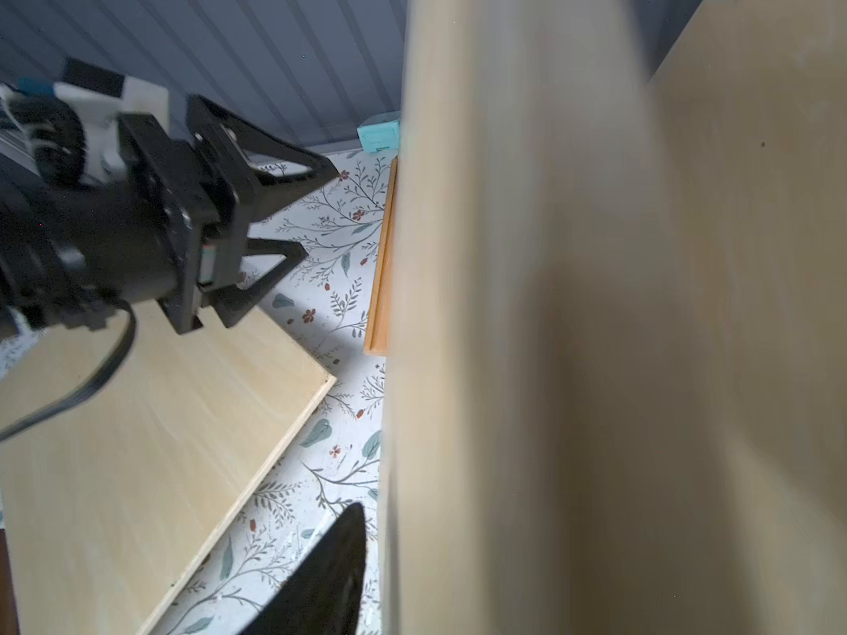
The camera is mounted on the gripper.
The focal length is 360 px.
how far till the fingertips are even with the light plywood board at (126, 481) 15.3 cm.
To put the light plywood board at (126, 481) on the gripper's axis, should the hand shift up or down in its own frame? Down.
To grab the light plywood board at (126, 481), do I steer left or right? Left.
